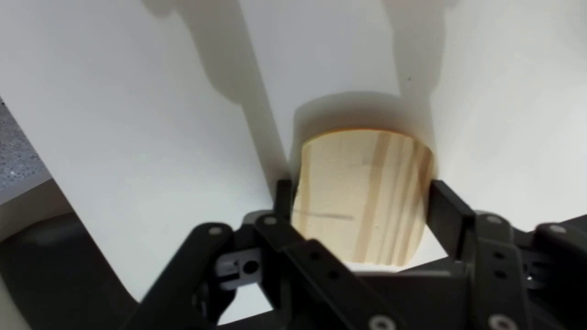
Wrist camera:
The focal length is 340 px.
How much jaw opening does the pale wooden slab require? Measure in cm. 6.2 cm
